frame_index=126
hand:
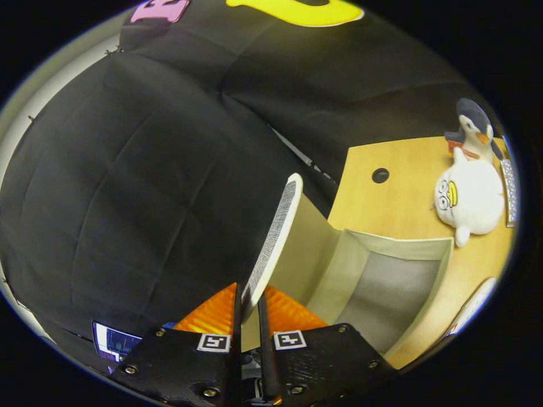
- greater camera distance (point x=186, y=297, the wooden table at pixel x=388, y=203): point x=186, y=297
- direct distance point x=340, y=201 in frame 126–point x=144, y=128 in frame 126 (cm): 90
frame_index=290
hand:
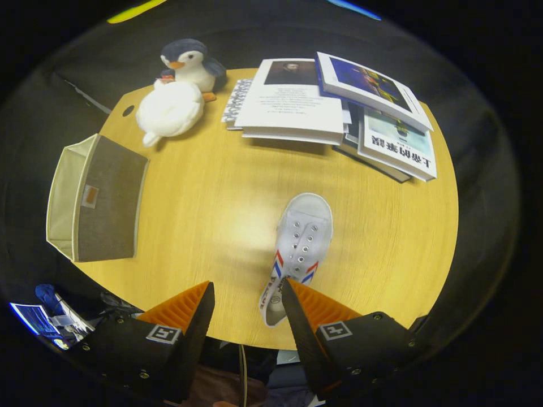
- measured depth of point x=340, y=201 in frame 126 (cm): 60
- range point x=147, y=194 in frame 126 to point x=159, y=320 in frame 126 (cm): 74
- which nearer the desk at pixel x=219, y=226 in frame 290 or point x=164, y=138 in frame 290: desk at pixel x=219, y=226 in frame 290
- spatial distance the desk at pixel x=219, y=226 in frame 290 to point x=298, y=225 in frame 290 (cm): 14
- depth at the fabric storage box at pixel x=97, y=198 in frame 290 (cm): 23
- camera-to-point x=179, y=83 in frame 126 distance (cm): 63
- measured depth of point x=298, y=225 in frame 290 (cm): 27
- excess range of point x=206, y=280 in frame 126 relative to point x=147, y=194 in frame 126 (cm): 11
